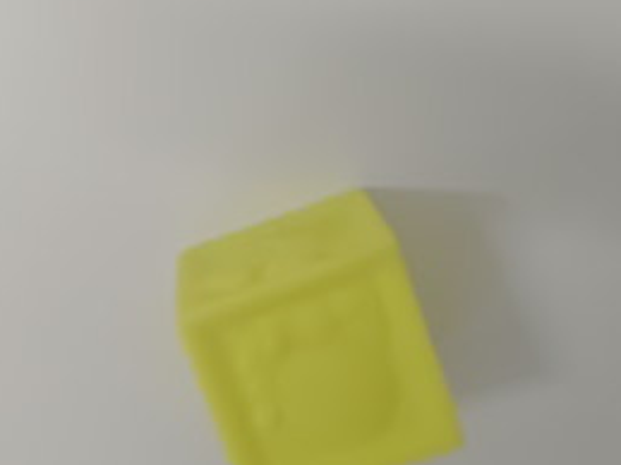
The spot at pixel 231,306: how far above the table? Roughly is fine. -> 5 centimetres.
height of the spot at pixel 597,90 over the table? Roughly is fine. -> 0 centimetres.
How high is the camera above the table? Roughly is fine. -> 32 centimetres.
